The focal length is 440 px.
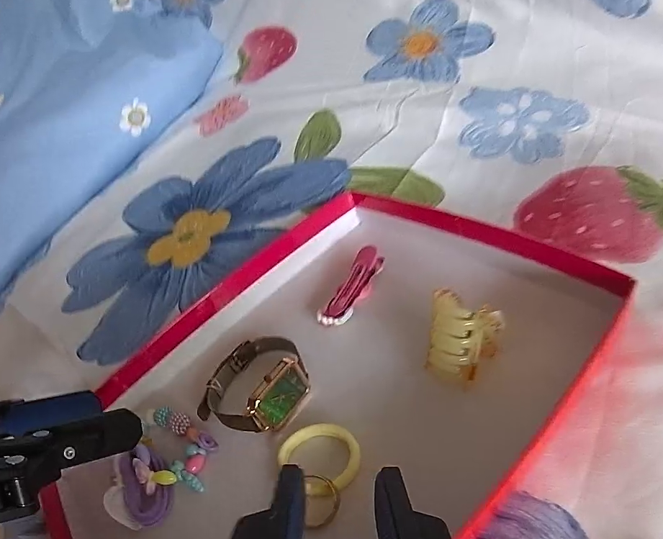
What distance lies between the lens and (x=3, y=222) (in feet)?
1.51

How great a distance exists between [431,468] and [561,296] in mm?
117

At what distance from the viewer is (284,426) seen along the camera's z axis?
209mm

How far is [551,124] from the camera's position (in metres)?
0.34

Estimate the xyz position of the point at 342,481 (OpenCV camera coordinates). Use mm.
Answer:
(5, 88, 171)

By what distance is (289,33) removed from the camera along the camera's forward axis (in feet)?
1.80

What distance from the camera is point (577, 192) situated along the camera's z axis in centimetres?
27.8

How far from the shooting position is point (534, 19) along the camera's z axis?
1.231 ft

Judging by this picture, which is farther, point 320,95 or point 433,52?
point 320,95

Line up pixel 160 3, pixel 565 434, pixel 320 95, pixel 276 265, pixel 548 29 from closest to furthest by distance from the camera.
1. pixel 565 434
2. pixel 276 265
3. pixel 548 29
4. pixel 320 95
5. pixel 160 3

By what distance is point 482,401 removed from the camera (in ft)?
0.61

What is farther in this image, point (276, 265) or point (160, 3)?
point (160, 3)

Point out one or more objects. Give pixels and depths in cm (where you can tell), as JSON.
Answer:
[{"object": "gold ring", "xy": [321, 499]}, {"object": "blue pillow", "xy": [1, 123], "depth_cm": 53.0}, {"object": "watch", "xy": [271, 393], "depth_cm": 20.5}, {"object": "red-rimmed box", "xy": [468, 440], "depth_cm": 17.2}]

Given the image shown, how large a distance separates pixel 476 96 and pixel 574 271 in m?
0.23

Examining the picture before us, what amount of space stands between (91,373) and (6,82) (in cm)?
61.8

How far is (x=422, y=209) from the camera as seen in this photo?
0.28 meters

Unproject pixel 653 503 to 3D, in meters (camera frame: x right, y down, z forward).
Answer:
(0.128, 0.083, 0.121)

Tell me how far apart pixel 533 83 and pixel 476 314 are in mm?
307
